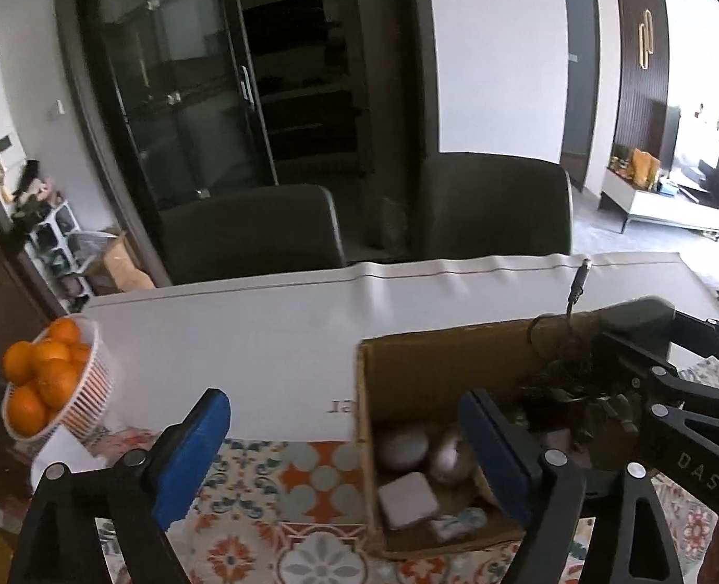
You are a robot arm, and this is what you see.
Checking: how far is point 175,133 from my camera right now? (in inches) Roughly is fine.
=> About 46 inches.
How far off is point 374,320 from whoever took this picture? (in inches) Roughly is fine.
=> Close to 18 inches.
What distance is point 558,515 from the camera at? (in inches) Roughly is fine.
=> Around 2 inches.
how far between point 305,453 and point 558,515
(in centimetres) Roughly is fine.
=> 31 centimetres or so.
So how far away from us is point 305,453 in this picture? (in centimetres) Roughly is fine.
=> That's 31 centimetres.
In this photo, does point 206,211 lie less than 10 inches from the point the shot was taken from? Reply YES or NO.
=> NO
